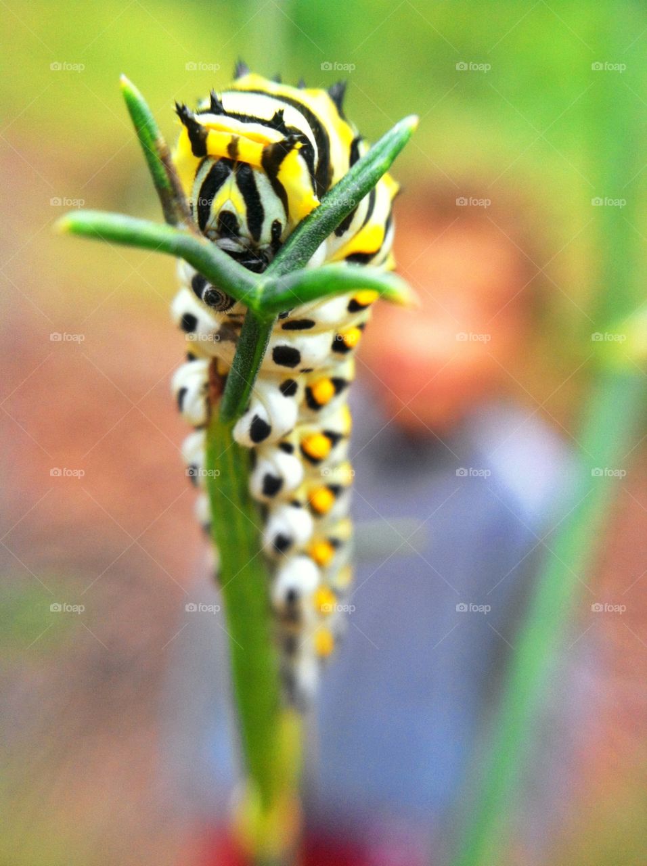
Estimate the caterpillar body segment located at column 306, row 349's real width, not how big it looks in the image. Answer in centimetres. 0.9
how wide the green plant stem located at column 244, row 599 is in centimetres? 0.2
